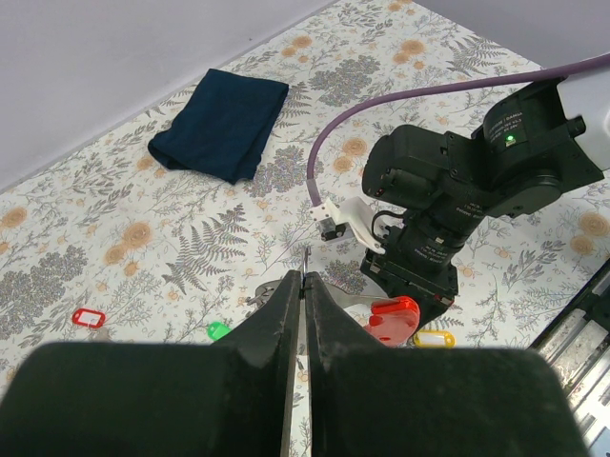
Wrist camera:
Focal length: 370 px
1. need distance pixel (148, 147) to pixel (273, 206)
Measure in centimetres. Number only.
24.1
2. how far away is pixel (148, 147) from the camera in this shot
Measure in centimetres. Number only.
61.1
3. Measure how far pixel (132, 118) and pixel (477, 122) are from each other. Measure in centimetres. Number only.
61.2
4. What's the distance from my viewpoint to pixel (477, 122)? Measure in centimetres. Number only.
61.0
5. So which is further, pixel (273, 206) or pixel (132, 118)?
pixel (132, 118)
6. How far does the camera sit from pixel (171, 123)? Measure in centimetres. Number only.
66.5
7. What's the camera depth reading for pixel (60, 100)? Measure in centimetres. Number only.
60.3
